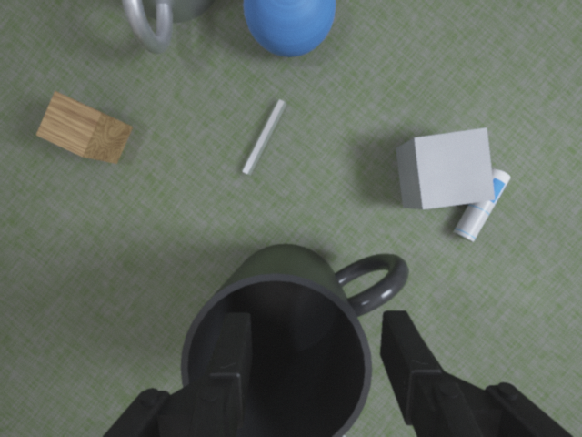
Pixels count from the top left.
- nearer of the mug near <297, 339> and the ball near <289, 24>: the ball
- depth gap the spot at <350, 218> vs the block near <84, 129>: 0.042 m
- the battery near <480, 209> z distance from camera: 0.250 m
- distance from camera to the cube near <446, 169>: 0.221 m
